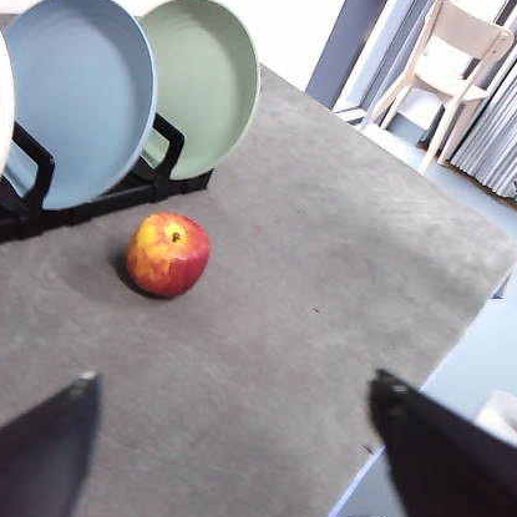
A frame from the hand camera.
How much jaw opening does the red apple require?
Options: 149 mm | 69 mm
69 mm
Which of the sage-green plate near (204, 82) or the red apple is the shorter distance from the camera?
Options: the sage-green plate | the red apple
the red apple
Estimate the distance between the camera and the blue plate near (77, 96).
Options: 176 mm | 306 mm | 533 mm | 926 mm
533 mm
